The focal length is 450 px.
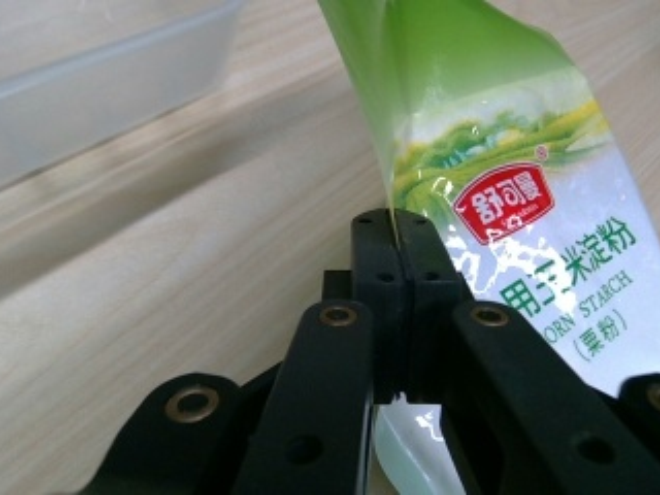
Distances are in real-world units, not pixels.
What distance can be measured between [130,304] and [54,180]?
0.051m

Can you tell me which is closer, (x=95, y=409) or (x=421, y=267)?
(x=421, y=267)

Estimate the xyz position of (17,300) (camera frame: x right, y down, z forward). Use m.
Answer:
(-0.095, 0.016, 0.141)

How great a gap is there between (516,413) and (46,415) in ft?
0.441

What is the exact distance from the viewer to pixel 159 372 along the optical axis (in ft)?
0.476

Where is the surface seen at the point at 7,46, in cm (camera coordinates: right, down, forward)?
(-11.6, -7.3, 16.8)

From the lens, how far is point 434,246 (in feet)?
0.326

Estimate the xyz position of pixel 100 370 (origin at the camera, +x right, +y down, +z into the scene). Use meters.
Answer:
(-0.070, 0.038, 0.141)

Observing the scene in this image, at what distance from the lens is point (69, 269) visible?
0.148 m

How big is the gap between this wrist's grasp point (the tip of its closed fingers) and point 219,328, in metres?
0.071

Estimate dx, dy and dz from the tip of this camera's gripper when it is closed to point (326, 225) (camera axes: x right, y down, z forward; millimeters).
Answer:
(-17, -16, 66)

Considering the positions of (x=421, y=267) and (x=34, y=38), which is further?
(x=34, y=38)

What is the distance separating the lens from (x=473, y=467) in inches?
2.75

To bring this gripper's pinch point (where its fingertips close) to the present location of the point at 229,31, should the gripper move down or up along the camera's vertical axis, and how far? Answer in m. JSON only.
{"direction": "up", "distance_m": 0.078}

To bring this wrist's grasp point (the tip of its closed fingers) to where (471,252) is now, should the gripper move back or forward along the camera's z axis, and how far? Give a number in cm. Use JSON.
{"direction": "forward", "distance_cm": 5.1}

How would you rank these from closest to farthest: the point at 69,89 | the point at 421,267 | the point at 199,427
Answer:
1. the point at 199,427
2. the point at 421,267
3. the point at 69,89

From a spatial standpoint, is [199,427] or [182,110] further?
[182,110]

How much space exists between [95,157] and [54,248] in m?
0.036

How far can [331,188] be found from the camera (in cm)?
18.5

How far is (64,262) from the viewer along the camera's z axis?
149mm

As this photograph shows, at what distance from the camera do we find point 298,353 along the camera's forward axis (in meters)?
0.067

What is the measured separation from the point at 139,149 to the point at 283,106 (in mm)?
61

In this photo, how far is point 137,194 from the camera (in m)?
0.162

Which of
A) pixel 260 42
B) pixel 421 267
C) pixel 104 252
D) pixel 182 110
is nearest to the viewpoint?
pixel 421 267

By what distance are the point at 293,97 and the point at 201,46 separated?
57 millimetres

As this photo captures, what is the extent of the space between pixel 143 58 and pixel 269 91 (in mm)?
70

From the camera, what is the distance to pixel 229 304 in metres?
0.158
